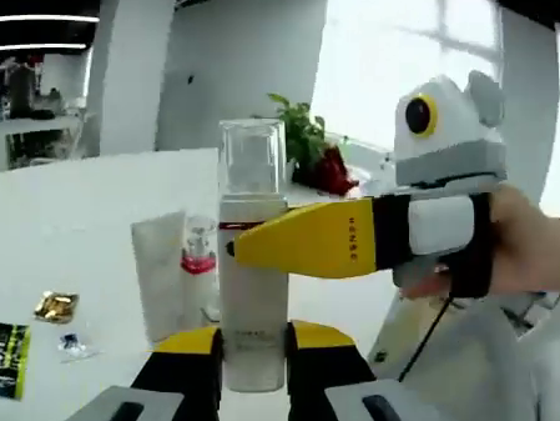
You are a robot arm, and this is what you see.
Please estimate how far the tall pale bottle at x=252, y=290 lies from the surface at x=291, y=55.
=> 2.824 m
Report the depth value at the gold packet at x=55, y=305.
=> 0.259 m
How far does the small red-banded bottle at x=200, y=246 lie from the point of view of this shot?
=> 0.264 m
What's the range from the camera to the white tube at x=162, y=277?
=> 0.234 m
Which of the surface at x=172, y=129 and the tall pale bottle at x=252, y=290 is the camera farther from?
=> the surface at x=172, y=129
From the viewpoint of this shot, is the surface at x=343, y=169 under 0.5 m away?
=> no
Is the distance from the camera to the surface at x=104, y=145 smaller than the distance from the camera to the surface at x=203, y=9?
=> yes
